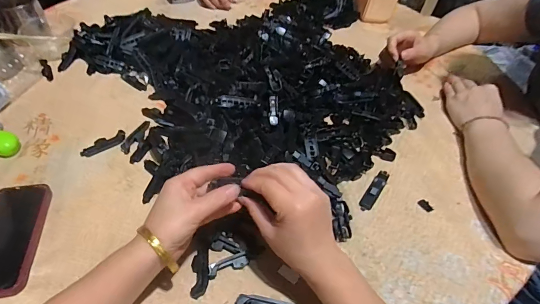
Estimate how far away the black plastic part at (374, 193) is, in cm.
47.2
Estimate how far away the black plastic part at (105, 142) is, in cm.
54.0
